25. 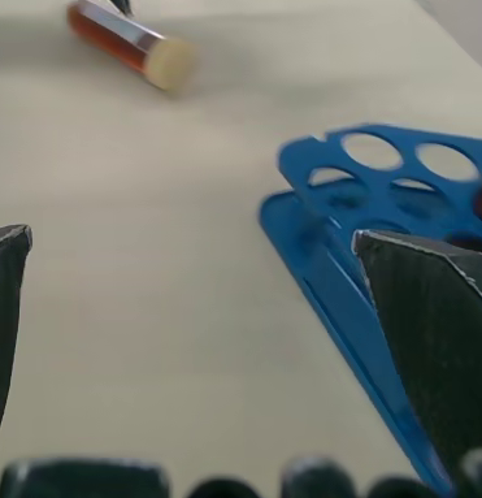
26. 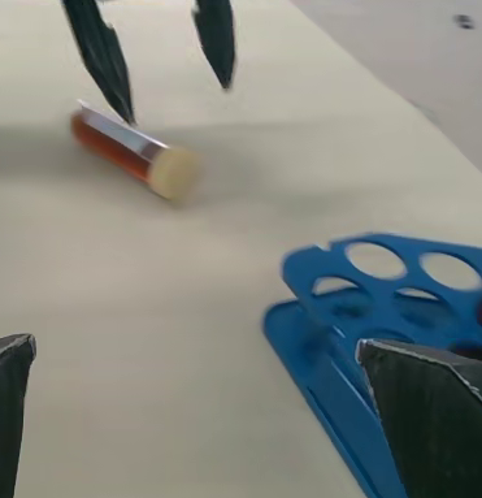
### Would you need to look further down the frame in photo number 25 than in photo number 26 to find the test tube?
No

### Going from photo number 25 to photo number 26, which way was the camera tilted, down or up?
Up

